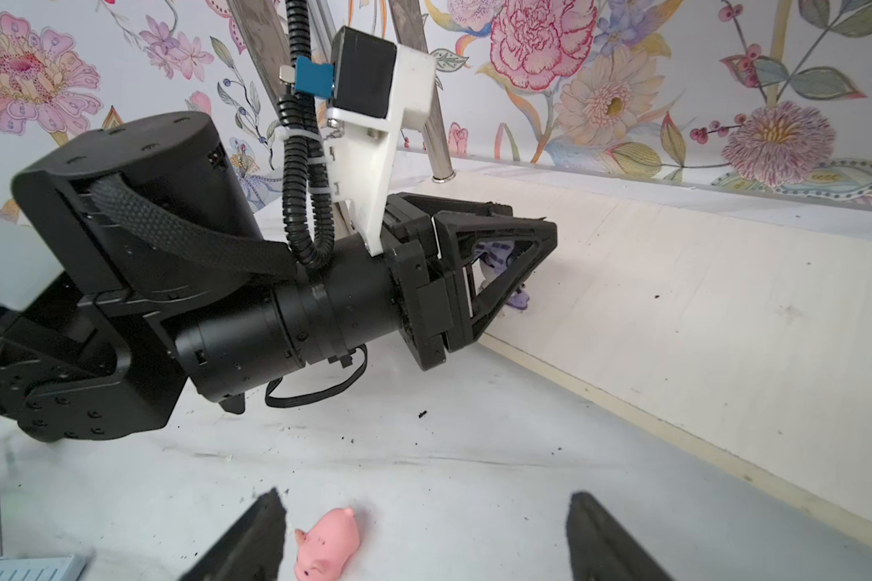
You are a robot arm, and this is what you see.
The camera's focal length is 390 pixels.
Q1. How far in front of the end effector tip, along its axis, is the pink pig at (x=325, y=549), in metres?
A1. About 0.091 m, forward only.

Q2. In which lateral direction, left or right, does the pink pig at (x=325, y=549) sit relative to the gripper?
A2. left

